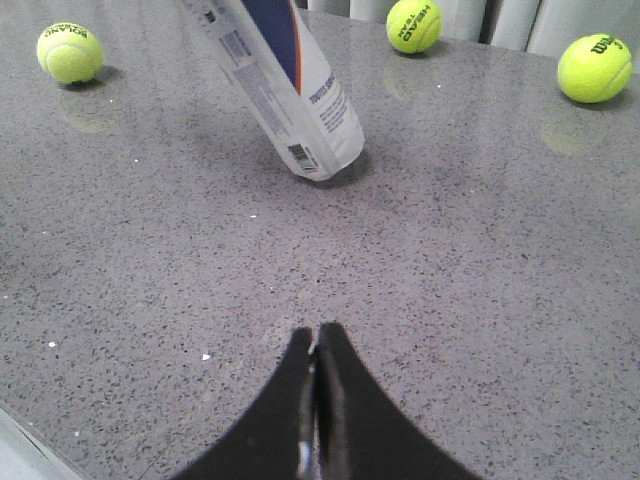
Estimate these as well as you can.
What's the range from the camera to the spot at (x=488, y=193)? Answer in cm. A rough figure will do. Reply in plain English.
Estimated at 42 cm.
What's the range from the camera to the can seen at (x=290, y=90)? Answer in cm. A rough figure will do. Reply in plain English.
Estimated at 36 cm.
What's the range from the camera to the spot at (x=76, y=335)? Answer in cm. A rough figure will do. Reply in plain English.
Estimated at 33 cm.
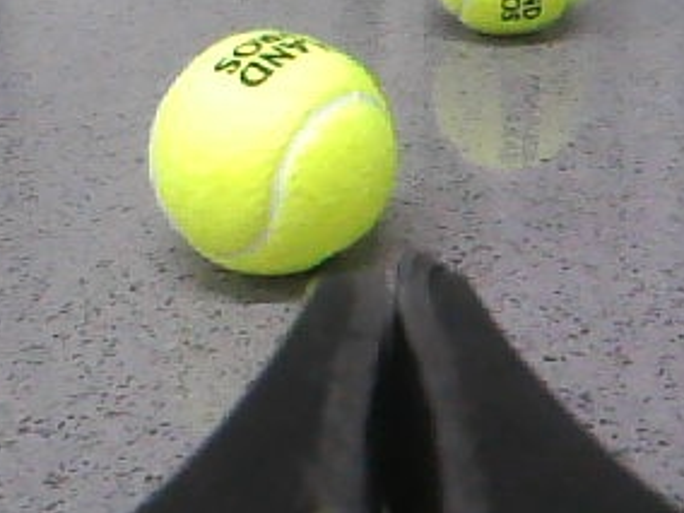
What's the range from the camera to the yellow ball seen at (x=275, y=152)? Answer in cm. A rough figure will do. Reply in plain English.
Estimated at 30 cm.
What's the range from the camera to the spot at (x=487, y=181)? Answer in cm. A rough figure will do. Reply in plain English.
Estimated at 39 cm.
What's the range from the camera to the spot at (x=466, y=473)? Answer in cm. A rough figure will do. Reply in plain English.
Estimated at 8 cm.
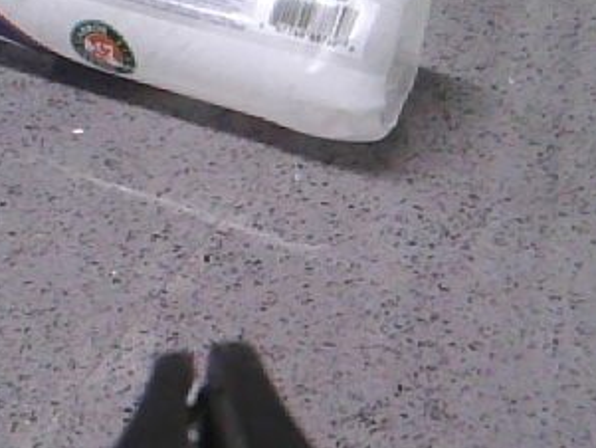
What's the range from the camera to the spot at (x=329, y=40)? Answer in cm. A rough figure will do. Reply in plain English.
Estimated at 35 cm.
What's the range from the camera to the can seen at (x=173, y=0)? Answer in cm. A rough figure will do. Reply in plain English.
Estimated at 36 cm.
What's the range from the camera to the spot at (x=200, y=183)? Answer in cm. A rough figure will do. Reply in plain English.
Estimated at 38 cm.
